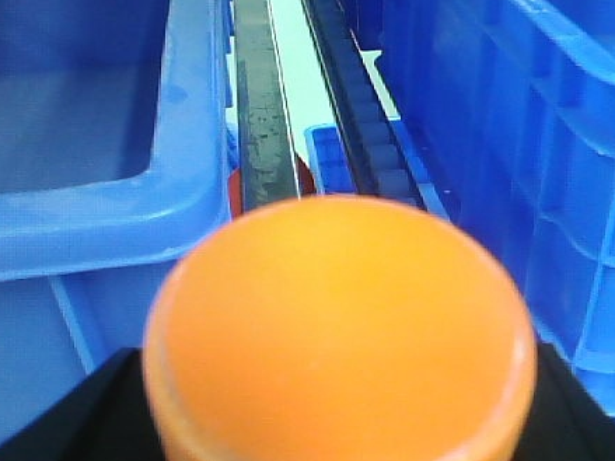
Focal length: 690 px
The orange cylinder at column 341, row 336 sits 8.0 cm from the camera.
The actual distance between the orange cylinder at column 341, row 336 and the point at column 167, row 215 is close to 9.0 cm.
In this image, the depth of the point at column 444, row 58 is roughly 39.7 cm.
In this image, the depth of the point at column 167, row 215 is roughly 16.1 cm.
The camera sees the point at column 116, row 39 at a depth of 55.3 cm.
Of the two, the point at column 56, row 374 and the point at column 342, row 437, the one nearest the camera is the point at column 342, row 437.
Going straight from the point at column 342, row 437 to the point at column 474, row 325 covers 2.1 cm.
